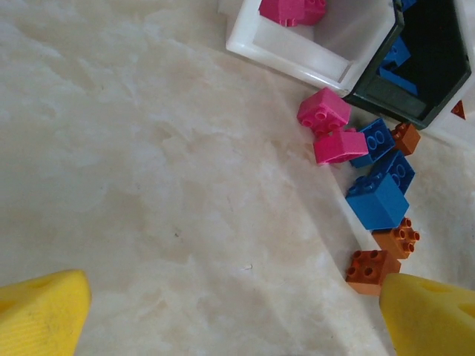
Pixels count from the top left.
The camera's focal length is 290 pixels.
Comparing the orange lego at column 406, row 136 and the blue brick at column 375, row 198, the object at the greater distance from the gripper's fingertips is the orange lego.
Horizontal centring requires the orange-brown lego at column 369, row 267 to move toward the left.
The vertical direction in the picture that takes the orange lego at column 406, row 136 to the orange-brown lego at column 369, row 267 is down.
